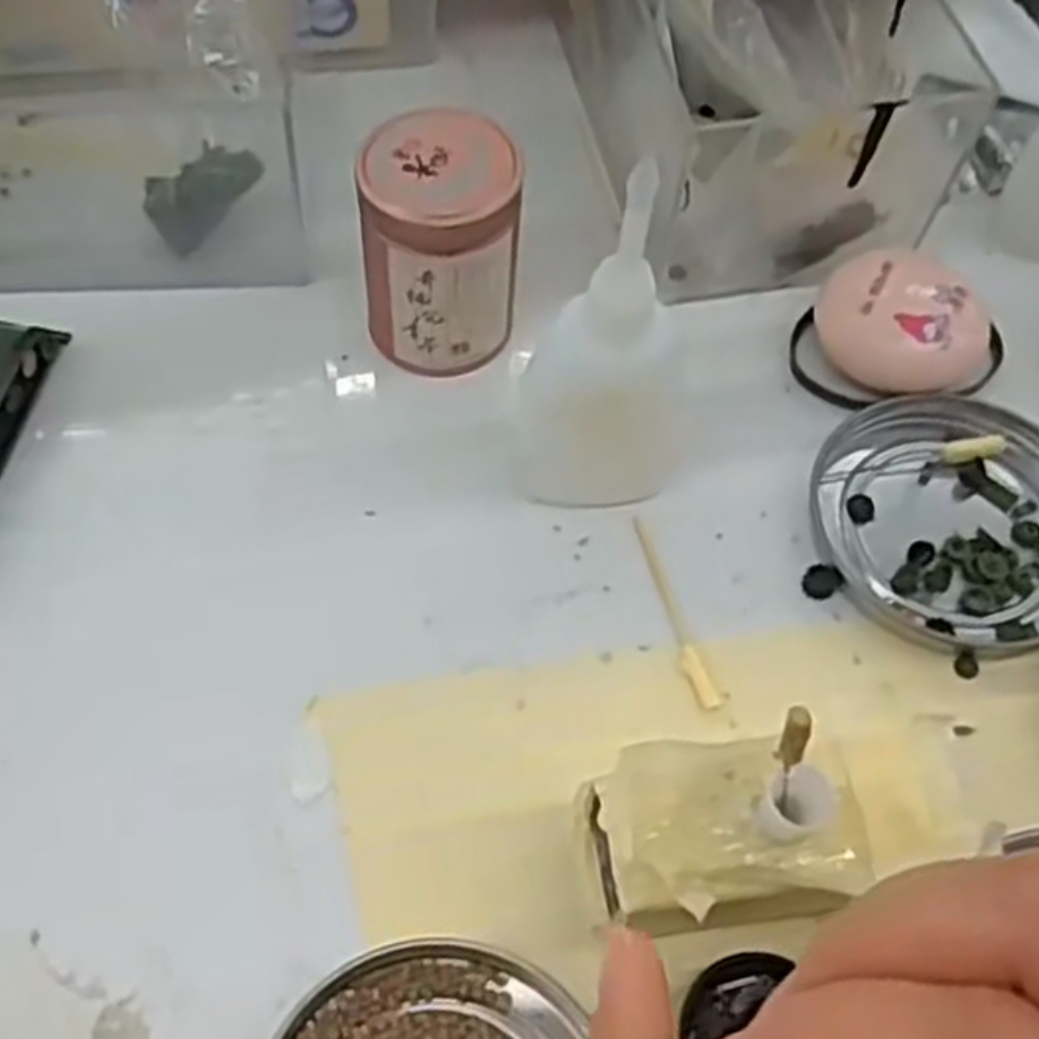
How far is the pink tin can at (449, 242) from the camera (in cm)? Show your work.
Edge pixels: (438, 108), (438, 376)
True span ≈ 7.7 cm
Span in pixels = 376 - 108 = 268 px
Focal length ≈ 1160 px
Depth = focal length × true span / span in pixels = 1160 × 7.7 / 268 = 33.3 cm
